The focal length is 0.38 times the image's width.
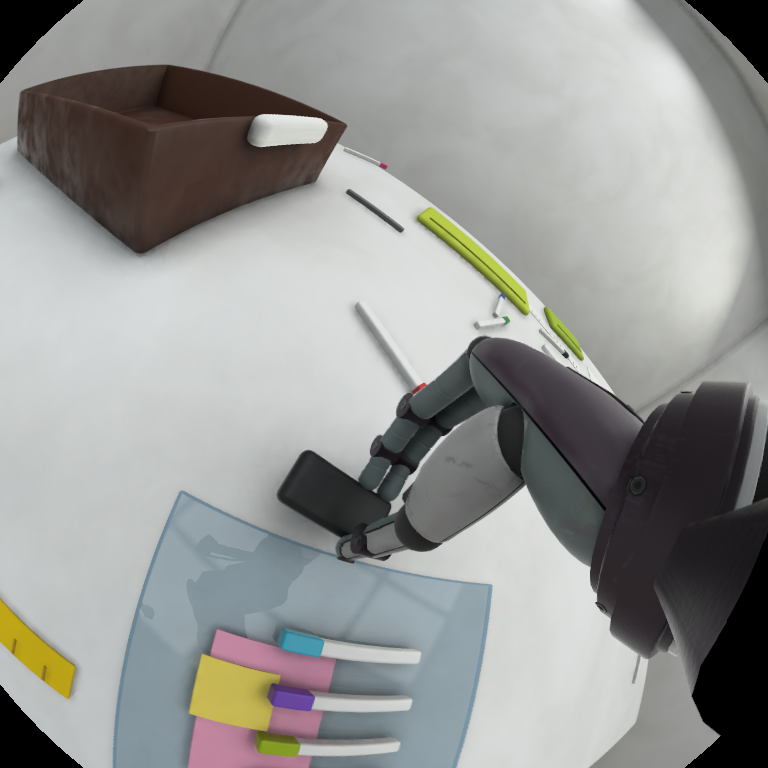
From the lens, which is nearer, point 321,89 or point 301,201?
point 301,201

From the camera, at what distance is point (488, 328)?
1.617 feet

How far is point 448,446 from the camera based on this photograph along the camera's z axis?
0.291ft

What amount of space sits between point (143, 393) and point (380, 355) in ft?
0.736

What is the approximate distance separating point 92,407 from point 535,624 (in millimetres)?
468

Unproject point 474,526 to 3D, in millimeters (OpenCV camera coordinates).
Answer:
(89, 141, 258)

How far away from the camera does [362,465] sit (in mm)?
230

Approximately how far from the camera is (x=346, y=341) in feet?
0.948

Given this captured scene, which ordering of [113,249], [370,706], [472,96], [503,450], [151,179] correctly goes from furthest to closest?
[472,96] → [113,249] → [151,179] → [370,706] → [503,450]

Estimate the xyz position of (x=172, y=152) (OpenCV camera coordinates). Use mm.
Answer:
(-173, -189, 141)

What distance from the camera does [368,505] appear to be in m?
0.167

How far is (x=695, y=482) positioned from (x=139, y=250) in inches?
14.00

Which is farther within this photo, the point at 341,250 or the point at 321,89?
the point at 321,89

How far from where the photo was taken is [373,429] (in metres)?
0.254

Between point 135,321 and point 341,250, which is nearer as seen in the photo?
point 135,321

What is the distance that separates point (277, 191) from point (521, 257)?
49.62 inches

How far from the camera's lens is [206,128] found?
0.496 feet

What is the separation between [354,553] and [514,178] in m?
1.445

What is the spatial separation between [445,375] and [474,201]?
4.440ft

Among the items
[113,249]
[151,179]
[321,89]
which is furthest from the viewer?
[321,89]

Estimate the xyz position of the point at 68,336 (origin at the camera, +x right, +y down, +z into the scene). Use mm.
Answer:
(-245, -37, 131)

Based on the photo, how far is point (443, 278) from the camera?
1.628 feet

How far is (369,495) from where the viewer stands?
170 millimetres
